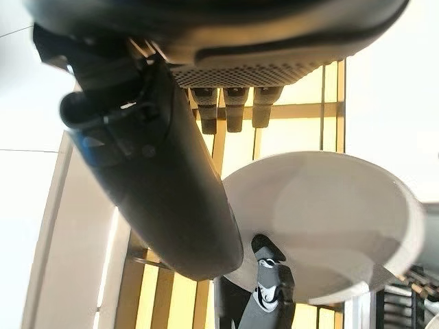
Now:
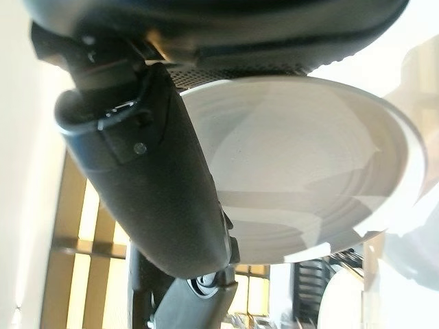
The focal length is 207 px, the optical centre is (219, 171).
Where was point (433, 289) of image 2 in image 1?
out of view
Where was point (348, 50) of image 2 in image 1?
on the gripper
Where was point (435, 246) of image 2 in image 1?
out of view
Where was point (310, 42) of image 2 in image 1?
on the gripper
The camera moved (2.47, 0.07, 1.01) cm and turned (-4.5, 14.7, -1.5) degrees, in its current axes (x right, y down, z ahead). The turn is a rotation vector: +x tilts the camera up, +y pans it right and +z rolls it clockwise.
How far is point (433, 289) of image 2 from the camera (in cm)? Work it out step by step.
Same point in image 1: out of view, so can't triangulate
Estimated depth ≈ 12.2 cm
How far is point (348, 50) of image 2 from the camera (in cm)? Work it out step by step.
Same point in image 1: it moves with the camera, so can't triangulate
Estimated depth ≈ 5.5 cm
